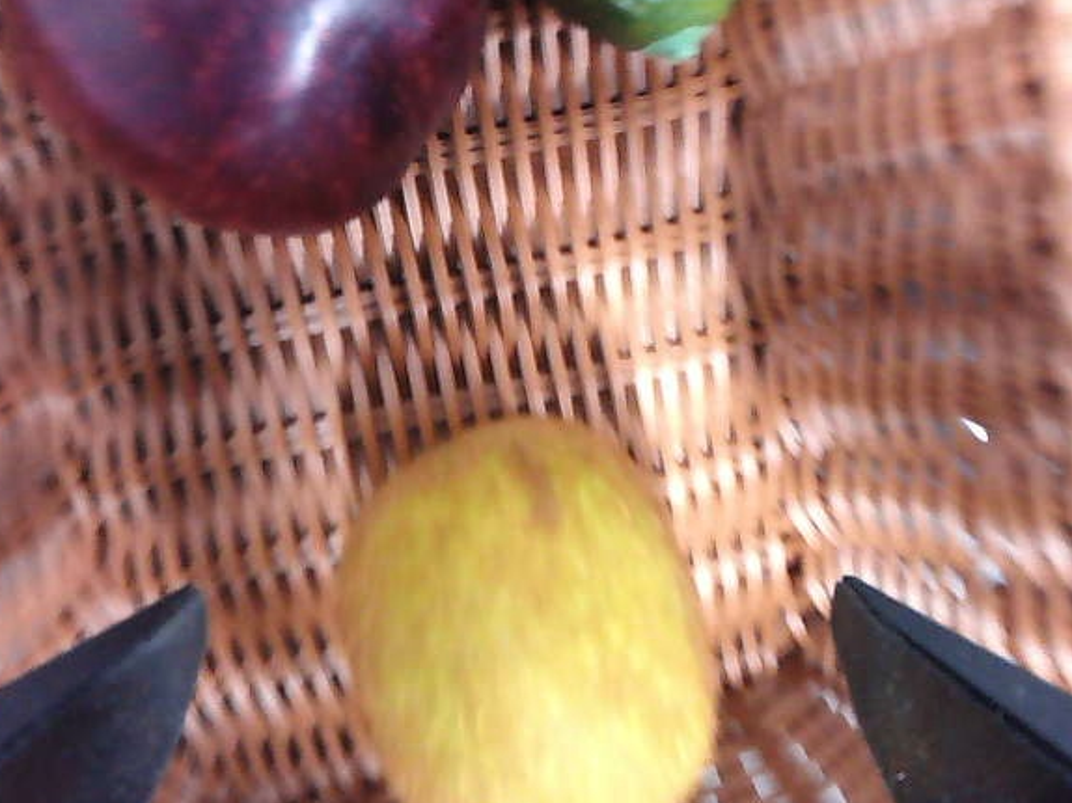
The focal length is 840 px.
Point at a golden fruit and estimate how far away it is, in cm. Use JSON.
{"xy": [528, 634], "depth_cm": 11.9}
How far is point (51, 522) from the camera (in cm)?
14.9
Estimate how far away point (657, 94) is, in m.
0.154
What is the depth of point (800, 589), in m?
0.175
